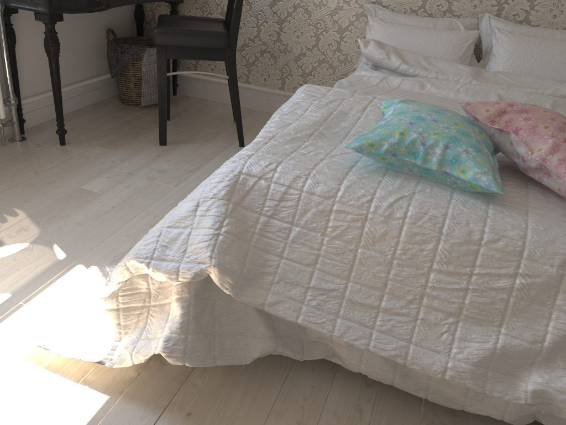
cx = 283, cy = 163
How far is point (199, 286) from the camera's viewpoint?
1.14 metres

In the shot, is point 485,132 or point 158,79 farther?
point 158,79

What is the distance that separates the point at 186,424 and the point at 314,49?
7.22 feet

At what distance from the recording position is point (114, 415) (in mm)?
1102

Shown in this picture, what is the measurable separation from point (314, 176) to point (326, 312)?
31cm

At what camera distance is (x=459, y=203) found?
1.10 m

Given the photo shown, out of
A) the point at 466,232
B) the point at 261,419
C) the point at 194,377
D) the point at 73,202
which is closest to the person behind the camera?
the point at 466,232

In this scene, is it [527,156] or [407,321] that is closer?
[407,321]

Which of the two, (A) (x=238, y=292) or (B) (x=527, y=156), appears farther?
(B) (x=527, y=156)

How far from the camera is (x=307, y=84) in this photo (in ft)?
5.75

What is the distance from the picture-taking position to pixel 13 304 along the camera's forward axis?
4.55 ft

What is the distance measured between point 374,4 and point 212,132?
1129 millimetres

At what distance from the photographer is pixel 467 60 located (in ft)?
7.55

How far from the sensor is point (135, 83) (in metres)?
2.92

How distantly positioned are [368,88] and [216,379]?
1270mm

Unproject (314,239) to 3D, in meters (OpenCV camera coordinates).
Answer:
(0.07, 0.18, 1.13)

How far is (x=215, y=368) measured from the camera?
1.25 metres

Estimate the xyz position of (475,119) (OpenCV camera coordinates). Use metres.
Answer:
(0.50, -0.11, 1.26)

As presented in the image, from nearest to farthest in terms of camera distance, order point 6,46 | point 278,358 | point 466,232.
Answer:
point 466,232, point 278,358, point 6,46

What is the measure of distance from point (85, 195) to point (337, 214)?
4.12 ft

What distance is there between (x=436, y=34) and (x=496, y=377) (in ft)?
5.62

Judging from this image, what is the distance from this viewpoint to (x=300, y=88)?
5.70 feet

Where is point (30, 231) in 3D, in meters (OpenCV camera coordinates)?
(-0.89, 0.24, 1.72)
